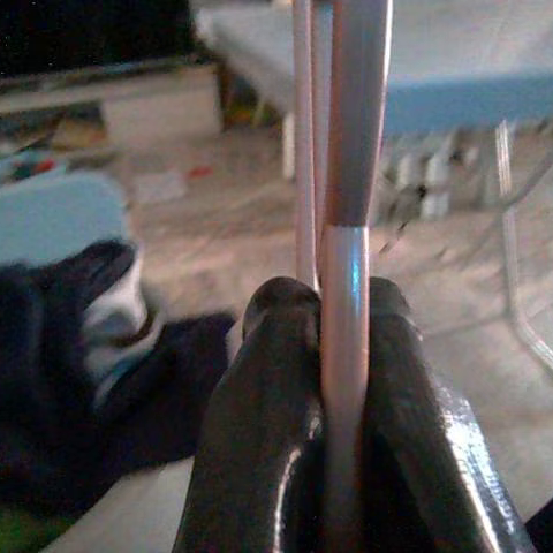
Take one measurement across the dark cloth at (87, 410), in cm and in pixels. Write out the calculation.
Physical size ≈ 14.1 cm
Edge pixels: (65, 260), (100, 495)
Apparent size = √((100 − 65)² + (495 − 260)²) = 238 px
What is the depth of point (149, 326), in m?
0.344
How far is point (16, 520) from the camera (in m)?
0.255
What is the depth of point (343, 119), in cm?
6.4
